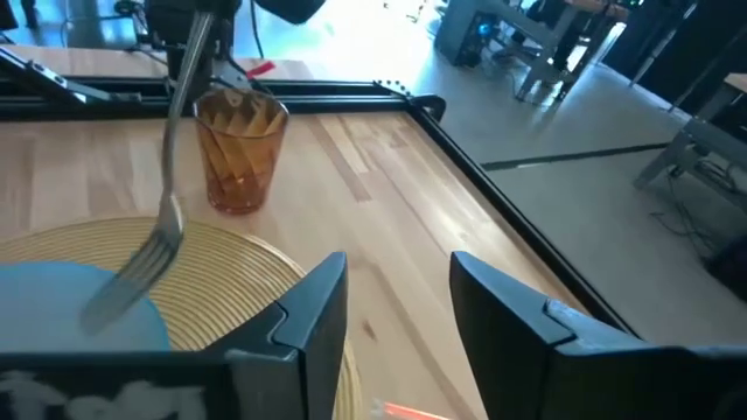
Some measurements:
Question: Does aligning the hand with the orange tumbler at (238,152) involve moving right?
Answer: Nope

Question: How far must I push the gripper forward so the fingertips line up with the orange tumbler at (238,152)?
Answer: 25.6 cm

